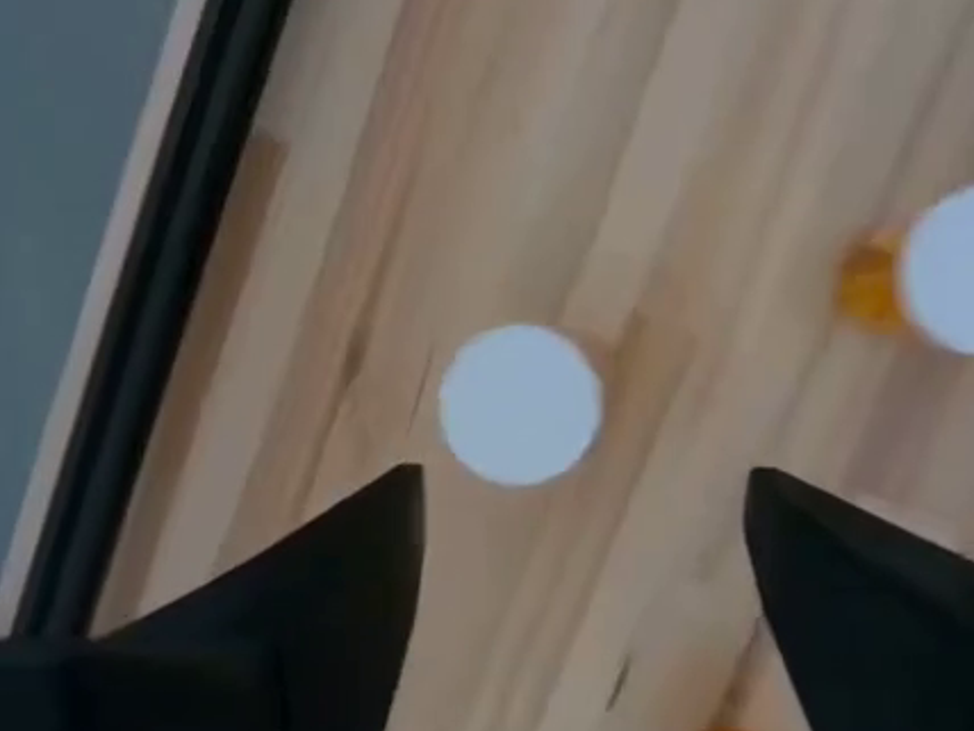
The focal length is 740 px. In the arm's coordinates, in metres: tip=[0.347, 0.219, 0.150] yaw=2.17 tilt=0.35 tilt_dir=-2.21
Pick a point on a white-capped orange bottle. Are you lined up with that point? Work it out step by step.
White-capped orange bottle: pixel (517, 406)
Going straight down, the gripper lands at: (614, 420)
Gap right in the image ≈ -0.025 m
Gap up in the image ≈ 0.009 m
Image right, in the arm's axes = (cos(yaw), sin(yaw)) = (cos(2.17), sin(2.17)) = (-0.564, 0.826)
Image up, in the arm's axes = (-sin(yaw), cos(yaw)) = (-0.826, -0.564)
Move = gap right × image right + gap up × image up = -0.025 × (-0.564, 0.826) + 0.009 × (-0.826, -0.564) = (0.007, -0.026) m
New position = tip + move = (0.347, 0.219) + (0.007, -0.026) = (0.354, 0.193) m
Length of the move = √(0.007² + (-0.026)²) = 0.027 m
Lined up (within 0.02 m)? 0.027 ≥ 0.02, so no
